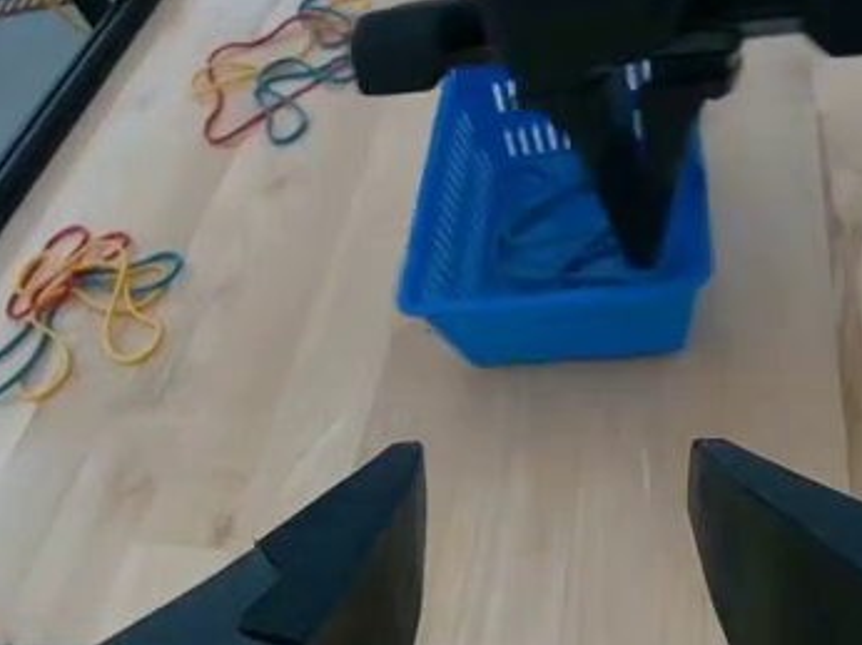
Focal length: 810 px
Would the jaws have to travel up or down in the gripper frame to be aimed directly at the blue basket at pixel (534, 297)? down
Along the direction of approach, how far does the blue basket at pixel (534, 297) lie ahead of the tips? 174 mm
